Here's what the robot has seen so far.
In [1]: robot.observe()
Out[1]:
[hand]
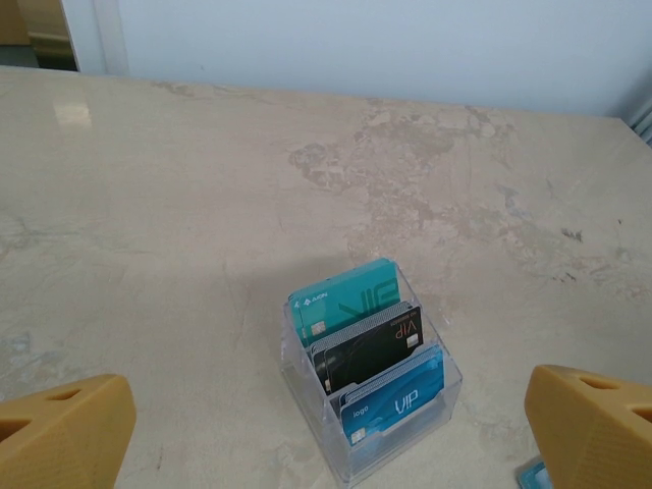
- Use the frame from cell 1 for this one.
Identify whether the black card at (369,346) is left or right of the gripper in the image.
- right
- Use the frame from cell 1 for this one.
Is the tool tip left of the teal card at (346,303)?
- yes
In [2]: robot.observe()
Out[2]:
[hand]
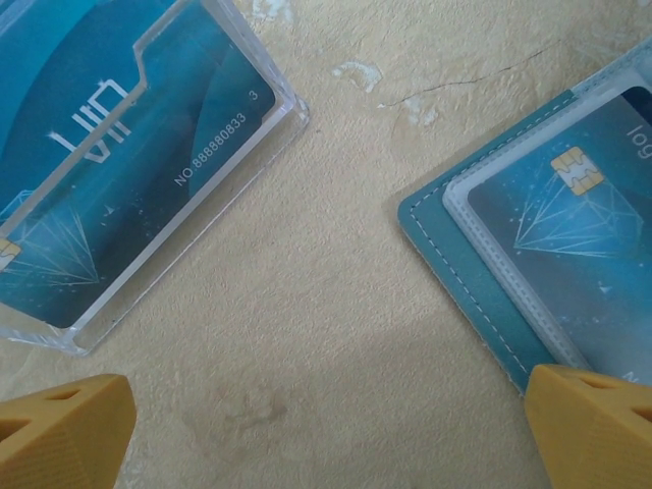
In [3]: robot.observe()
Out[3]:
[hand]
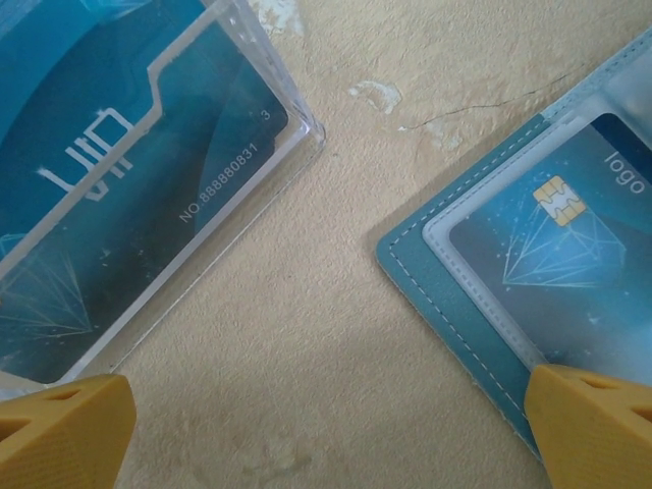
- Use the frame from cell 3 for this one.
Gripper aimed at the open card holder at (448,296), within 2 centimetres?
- no
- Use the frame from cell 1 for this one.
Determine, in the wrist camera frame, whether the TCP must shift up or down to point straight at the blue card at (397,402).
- down
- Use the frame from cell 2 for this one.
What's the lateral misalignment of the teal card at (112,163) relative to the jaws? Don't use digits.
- left by five centimetres
